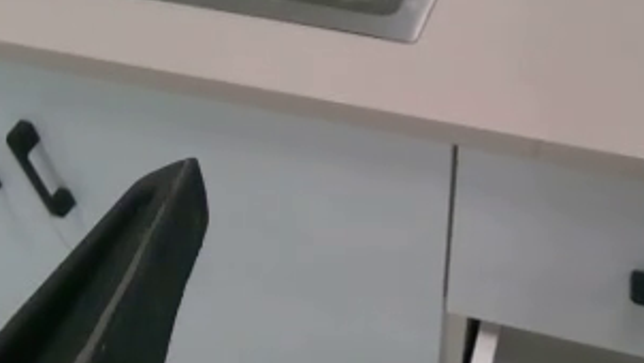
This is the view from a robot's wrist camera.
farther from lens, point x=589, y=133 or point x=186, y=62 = point x=186, y=62
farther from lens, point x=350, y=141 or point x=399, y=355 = point x=399, y=355
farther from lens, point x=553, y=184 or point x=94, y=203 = point x=94, y=203
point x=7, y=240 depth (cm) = 69
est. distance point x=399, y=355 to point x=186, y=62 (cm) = 35
